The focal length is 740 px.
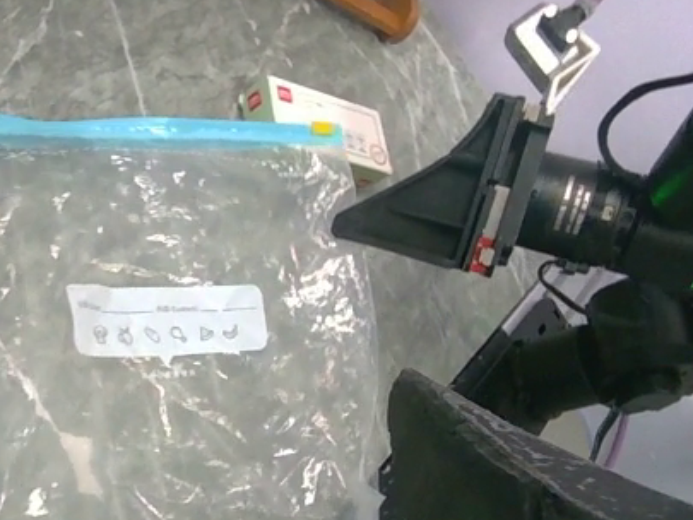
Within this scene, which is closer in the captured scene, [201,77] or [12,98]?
[12,98]

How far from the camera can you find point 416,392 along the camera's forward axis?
5.14 inches

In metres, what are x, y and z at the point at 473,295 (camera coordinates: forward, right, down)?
(0.653, 0.102, 0.030)

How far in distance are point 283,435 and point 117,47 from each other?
275 mm

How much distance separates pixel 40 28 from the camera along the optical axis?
1.436 ft

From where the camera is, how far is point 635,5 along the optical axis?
2.515 feet

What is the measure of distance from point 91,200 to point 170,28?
16.8 cm

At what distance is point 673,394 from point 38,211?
0.43m

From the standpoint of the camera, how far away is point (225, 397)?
433mm

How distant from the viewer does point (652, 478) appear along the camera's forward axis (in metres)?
0.74

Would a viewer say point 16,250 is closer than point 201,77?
Yes

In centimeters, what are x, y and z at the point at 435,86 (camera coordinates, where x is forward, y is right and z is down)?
(74.3, 8.1, -16.6)

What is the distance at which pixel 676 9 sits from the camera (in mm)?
752

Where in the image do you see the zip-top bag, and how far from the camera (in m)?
(165, 440), 0.393 m

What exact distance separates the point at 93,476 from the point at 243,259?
16.7cm

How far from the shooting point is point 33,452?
338mm

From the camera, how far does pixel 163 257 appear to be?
0.44 metres

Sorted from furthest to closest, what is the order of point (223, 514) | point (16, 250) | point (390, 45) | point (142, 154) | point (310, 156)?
point (390, 45), point (310, 156), point (142, 154), point (223, 514), point (16, 250)
